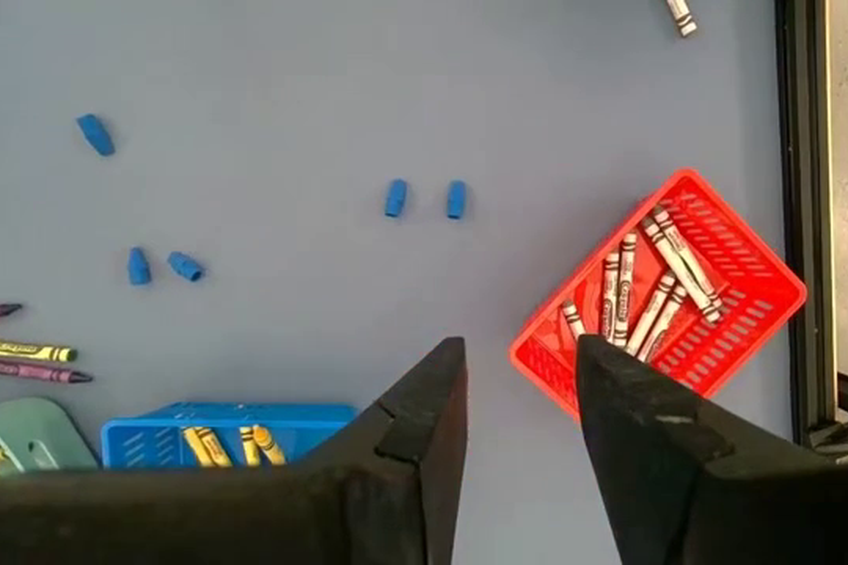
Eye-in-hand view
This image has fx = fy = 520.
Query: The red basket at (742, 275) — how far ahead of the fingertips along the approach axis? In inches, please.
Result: The along-axis distance from the fingertips to the red basket at (742, 275) works out to 8.6 in.
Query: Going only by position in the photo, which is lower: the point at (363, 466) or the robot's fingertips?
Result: The point at (363, 466) is lower in the photo.
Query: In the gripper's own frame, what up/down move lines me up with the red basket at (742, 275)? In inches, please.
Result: The up/down move of the end effector in its own frame that lines it up with the red basket at (742, 275) is 2.3 in down.
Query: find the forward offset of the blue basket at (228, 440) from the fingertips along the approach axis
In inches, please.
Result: Along the tool axis, the blue basket at (228, 440) sits beyond the tool tip by 7.8 in.
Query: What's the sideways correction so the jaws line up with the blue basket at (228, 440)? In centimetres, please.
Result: Lining my fingers up with the blue basket at (228, 440) takes a sideways move of 18.1 cm left.
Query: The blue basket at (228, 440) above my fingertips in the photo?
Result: No.
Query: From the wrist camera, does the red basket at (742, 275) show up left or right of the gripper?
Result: With the gripper as reference, the red basket at (742, 275) sits to the right.
